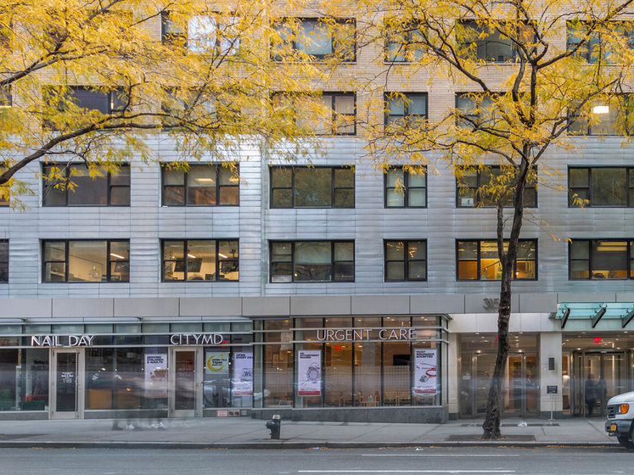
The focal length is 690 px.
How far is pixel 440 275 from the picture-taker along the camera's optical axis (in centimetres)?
2337

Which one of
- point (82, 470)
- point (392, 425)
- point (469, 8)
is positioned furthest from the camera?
point (392, 425)

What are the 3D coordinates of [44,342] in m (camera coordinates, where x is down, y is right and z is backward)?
(3.52, -9.15, -23.12)

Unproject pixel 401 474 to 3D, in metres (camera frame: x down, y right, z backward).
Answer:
(3.86, 1.38, -11.31)

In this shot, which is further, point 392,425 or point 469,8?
point 392,425

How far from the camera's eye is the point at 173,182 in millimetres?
23936

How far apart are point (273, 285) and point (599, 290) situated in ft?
36.0

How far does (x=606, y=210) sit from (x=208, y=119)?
574 inches

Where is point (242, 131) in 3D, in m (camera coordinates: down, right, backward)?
(-2.41, -1.69, -15.67)

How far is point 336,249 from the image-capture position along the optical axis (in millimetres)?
23733

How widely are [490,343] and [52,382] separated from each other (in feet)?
49.0

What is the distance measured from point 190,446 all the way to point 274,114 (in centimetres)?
796

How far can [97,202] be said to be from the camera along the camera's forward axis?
77.8 feet

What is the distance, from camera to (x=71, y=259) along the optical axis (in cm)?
2360

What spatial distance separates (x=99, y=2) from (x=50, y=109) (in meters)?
3.10

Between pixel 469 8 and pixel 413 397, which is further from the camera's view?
pixel 413 397

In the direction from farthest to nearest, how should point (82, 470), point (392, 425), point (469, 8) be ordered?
point (392, 425), point (469, 8), point (82, 470)

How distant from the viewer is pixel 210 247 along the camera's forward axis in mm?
23724

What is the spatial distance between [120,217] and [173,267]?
2.48m

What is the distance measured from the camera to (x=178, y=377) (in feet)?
76.9

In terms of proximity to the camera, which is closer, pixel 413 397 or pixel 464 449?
pixel 464 449

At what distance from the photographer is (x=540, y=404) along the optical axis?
2328 centimetres

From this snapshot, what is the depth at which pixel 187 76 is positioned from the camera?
596 inches
